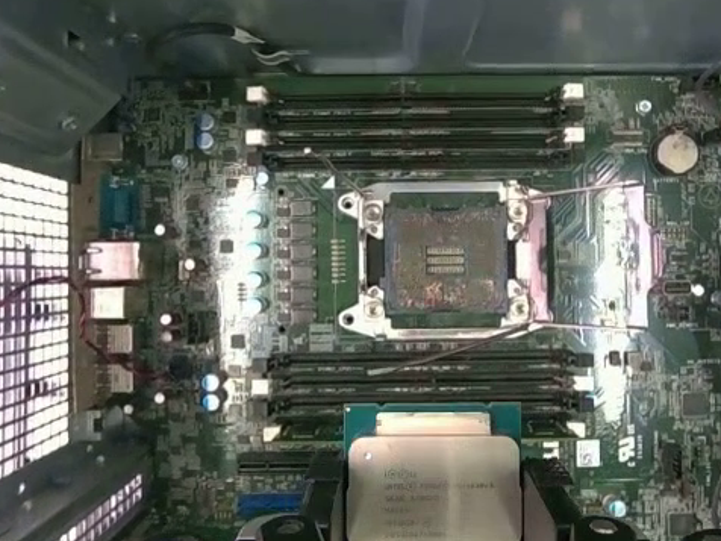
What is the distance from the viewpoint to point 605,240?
0.286m

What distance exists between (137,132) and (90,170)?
3.5cm

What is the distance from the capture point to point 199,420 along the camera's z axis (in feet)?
0.976

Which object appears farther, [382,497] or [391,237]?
[391,237]

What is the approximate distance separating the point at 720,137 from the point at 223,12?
0.758 ft

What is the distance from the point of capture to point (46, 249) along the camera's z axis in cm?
24.8

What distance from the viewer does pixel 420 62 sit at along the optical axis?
27.9cm

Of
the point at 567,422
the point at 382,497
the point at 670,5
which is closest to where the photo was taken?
the point at 382,497

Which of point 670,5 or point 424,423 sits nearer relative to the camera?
point 424,423

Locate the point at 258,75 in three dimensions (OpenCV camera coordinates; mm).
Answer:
(-50, -96, 293)

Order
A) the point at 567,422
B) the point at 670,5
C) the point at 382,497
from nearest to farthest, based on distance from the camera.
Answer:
the point at 382,497 < the point at 670,5 < the point at 567,422

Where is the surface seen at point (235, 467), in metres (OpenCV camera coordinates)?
(-0.060, 0.095, 0.297)

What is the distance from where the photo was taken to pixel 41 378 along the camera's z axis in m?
0.243

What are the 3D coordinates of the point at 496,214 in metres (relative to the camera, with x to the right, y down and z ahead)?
(0.066, -0.027, 0.286)

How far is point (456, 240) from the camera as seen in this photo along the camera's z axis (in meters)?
0.287

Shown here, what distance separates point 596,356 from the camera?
286 mm

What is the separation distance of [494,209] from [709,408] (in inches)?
5.67

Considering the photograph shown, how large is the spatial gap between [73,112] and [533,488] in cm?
20.9

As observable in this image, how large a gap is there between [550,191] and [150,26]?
19.2cm

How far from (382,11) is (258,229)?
0.399 ft

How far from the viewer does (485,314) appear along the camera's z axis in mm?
287

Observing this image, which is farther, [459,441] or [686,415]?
[686,415]

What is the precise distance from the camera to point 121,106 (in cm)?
29.7
